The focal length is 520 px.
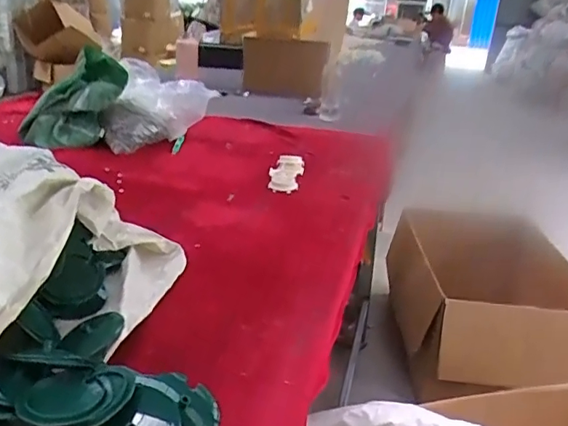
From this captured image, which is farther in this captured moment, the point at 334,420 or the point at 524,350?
the point at 524,350

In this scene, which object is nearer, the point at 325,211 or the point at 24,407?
the point at 24,407

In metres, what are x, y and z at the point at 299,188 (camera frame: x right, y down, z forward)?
(0.033, -0.052, 1.111)

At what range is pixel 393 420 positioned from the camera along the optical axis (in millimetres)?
694

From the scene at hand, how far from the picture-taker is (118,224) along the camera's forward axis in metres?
0.764

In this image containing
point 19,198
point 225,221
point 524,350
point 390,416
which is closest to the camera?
point 19,198

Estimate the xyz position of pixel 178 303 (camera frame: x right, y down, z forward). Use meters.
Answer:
(-0.135, 0.116, 0.665)

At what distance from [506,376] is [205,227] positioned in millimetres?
1026

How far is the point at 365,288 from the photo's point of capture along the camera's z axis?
1.784m

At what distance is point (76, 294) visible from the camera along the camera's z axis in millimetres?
627

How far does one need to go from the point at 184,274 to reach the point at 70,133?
74.7 cm

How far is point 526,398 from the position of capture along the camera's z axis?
3.566 ft

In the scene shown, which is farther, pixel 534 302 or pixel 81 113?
pixel 534 302

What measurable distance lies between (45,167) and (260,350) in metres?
0.381

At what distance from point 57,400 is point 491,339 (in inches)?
48.84

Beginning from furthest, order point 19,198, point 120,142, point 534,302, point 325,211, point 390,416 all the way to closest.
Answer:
point 534,302 → point 120,142 → point 325,211 → point 390,416 → point 19,198

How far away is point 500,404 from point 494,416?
27 mm

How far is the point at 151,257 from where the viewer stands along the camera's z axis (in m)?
0.766

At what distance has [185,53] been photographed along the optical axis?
2734 mm

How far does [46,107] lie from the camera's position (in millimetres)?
1242

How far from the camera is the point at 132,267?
714mm

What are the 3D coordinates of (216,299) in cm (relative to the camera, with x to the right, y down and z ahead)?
(-8.5, 10.9, 65.3)

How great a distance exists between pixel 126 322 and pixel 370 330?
1.559 metres
